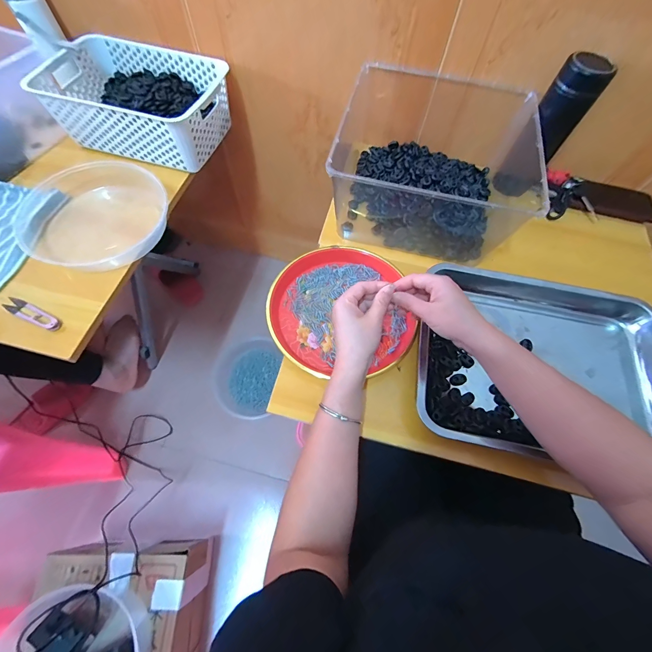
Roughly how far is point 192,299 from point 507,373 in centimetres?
100.7

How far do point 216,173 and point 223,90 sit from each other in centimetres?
29.1

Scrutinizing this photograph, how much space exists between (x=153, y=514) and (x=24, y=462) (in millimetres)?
317

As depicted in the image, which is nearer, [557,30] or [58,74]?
[557,30]

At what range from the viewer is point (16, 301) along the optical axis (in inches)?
19.33

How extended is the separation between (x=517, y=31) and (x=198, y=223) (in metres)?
0.964

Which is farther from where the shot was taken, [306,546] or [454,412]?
[454,412]

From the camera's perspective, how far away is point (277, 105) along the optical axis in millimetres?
694

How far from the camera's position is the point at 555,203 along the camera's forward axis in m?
0.637

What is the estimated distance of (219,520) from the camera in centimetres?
80.6

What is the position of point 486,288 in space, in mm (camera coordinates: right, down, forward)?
(264, -62, 510)

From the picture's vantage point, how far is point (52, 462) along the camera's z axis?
25.22 inches

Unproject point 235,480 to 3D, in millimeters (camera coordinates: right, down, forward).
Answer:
(-250, 426, 854)

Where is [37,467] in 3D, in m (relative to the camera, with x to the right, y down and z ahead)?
(-0.568, 0.278, 0.613)

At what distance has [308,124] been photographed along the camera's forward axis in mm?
710

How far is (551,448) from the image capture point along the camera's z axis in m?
0.345

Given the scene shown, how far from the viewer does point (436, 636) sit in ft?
0.932

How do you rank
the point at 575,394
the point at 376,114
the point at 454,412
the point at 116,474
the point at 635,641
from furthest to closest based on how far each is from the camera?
the point at 116,474, the point at 376,114, the point at 454,412, the point at 575,394, the point at 635,641

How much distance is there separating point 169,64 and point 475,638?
1.040 meters

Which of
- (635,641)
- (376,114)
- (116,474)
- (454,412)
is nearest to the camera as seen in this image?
(635,641)

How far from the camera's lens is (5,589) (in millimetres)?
722

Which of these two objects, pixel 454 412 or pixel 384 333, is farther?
pixel 384 333

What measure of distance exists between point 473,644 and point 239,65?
0.959 meters
